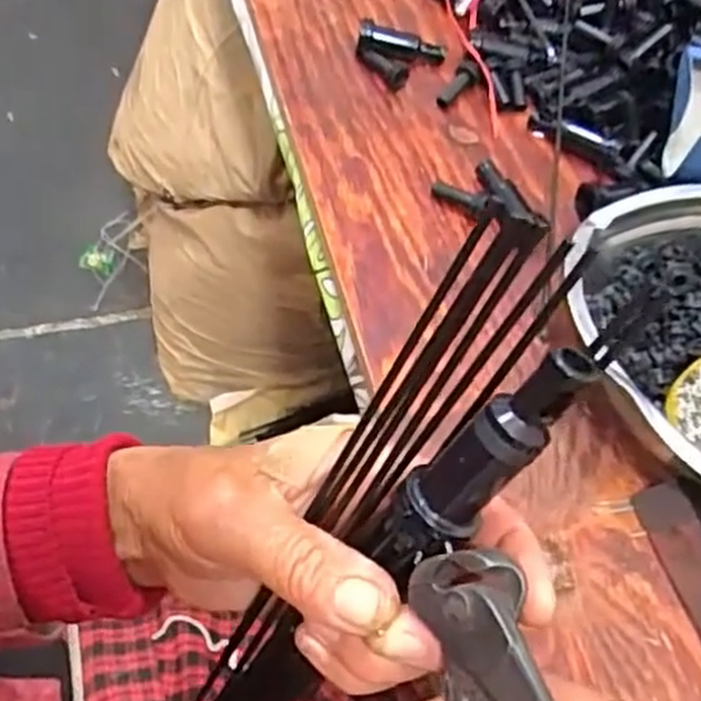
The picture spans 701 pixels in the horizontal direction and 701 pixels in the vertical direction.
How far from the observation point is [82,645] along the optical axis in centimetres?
52.7

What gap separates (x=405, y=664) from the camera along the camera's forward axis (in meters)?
0.24

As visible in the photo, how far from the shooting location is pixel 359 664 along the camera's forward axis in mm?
246

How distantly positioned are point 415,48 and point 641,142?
0.18m

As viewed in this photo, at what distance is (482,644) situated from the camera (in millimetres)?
216

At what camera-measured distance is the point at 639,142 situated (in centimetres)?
57.9

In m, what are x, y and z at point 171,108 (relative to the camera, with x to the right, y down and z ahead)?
(-0.241, -0.319, 1.036)

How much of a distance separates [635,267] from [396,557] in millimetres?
334

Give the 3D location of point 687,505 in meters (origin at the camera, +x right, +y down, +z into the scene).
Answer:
(0.170, 0.080, 0.444)

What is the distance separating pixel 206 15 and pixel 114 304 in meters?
0.64

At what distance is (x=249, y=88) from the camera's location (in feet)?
2.94

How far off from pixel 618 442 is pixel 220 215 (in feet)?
2.21

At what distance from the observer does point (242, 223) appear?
39.36 inches

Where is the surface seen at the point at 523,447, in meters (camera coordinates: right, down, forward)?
(0.041, 0.024, 0.207)

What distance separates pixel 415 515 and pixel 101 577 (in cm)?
13.8

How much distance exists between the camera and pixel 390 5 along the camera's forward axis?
0.67m

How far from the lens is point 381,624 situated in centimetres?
23.0

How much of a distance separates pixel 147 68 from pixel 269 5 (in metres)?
0.49
